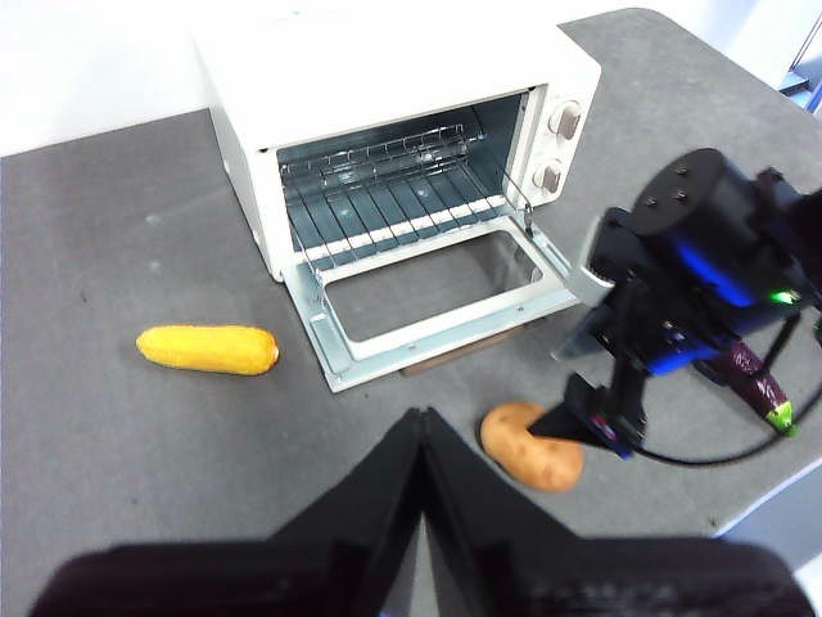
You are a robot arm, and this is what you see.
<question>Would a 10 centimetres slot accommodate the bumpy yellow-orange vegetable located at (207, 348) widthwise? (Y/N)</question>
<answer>Y</answer>
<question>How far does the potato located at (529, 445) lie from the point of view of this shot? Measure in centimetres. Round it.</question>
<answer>approximately 51 centimetres</answer>
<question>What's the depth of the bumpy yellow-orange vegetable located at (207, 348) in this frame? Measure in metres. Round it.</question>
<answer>approximately 0.55 metres</answer>
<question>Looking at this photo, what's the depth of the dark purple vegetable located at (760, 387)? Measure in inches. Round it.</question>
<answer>approximately 22 inches</answer>
